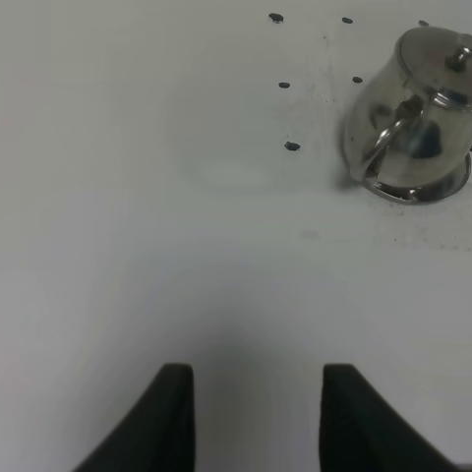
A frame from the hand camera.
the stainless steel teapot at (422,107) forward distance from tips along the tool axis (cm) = 26.3
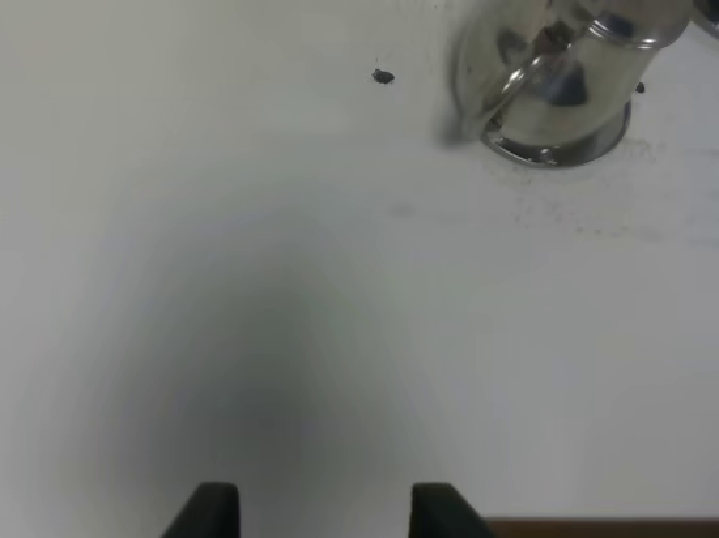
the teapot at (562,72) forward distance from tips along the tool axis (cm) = 26.0
